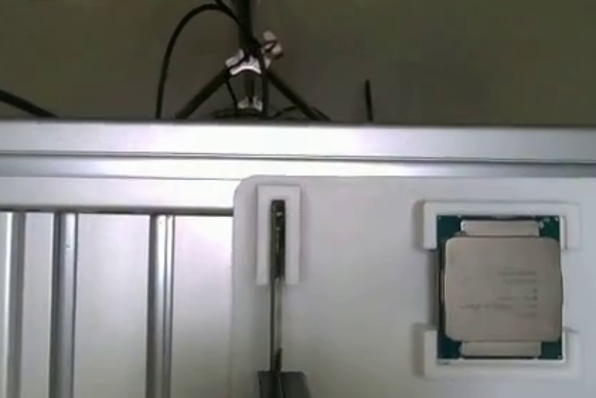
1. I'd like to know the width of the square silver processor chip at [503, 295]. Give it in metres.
0.043 metres
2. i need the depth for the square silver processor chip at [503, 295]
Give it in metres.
0.199 metres
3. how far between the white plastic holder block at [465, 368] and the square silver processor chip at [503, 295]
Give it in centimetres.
3.1 centimetres
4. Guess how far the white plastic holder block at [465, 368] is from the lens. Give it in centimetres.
20.3 centimetres
